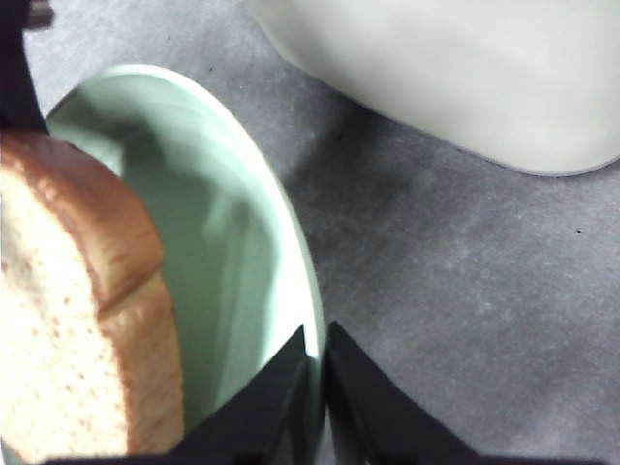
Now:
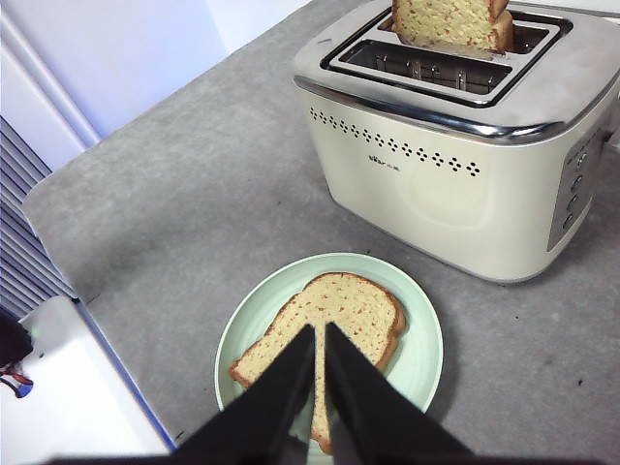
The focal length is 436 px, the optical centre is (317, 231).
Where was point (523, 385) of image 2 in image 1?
[586, 350]
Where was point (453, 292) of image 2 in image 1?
[471, 193]
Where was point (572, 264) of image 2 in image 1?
out of view
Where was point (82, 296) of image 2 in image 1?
out of view
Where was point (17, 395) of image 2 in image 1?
out of view
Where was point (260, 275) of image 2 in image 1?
hidden
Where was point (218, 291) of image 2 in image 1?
hidden
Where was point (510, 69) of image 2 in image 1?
out of view
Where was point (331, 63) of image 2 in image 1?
out of view
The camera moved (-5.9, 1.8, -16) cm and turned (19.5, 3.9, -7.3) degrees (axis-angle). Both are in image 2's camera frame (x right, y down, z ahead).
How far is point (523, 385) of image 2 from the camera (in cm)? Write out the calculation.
Match in image 1: (586, 350)
Lens distortion: small
Corrected for the turn = (586, 350) rotated by (-19.5, -3.9, 7.3) degrees = (562, 563)
Parallax in y = 563 - 385 = 178 px
Pixels from centre = 563 - 231 = 332 px
Depth = (focal length * move down - pixels from centre * move ahead) / parallax = (436 * 1.8 - 332 * (-16)) / 178 = (784.8 - (-5312)) / 178 = 6096.8 / 178 = 34.3 cm
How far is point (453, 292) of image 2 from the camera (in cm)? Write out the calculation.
Match in image 1: (471, 193)
Lens distortion: small
Corrected for the turn = (471, 193) rotated by (-19.5, -3.9, 7.3) degrees = (437, 361)
Parallax in y = 361 - 292 = 69 px
Pixels from centre = 361 - 231 = 130 px
Depth = (focal length * move down - pixels from centre * move ahead) / parallax = (436 * 1.8 - 130 * (-16)) / 69 = (784.8 - (-2080)) / 69 = 2864.8 / 69 = 41.5 cm
